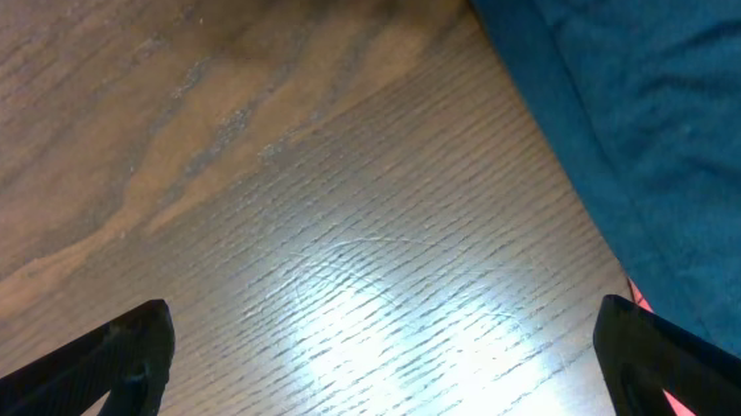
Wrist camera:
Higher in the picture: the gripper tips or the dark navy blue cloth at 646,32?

the dark navy blue cloth at 646,32

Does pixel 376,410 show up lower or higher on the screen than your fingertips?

lower

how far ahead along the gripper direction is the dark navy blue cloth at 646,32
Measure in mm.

97

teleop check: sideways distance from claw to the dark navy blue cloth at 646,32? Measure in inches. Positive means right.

3.9

